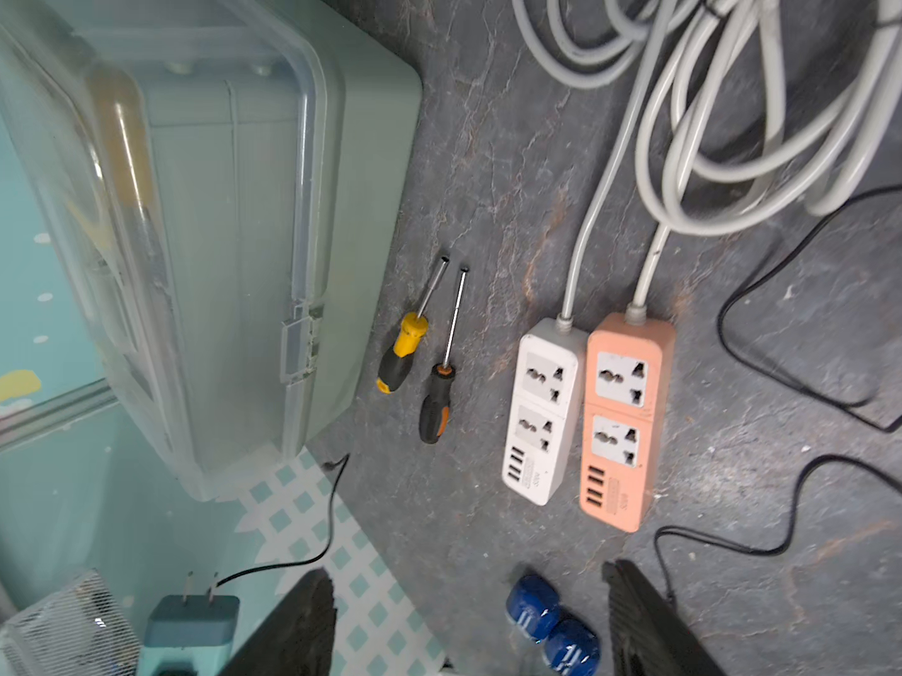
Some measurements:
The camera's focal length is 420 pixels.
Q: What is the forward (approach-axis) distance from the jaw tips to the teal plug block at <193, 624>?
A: 8.1 cm.
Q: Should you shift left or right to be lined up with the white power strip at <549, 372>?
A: Right.
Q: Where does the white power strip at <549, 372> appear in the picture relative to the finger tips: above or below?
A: Above.
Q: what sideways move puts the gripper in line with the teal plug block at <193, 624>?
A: Left: 14.8 cm.
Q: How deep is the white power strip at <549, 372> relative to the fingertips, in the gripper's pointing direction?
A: 22.4 cm.
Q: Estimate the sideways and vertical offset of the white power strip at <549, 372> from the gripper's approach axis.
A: Right: 6.1 cm; down: 6.1 cm.
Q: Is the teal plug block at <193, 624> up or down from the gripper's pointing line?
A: Down.
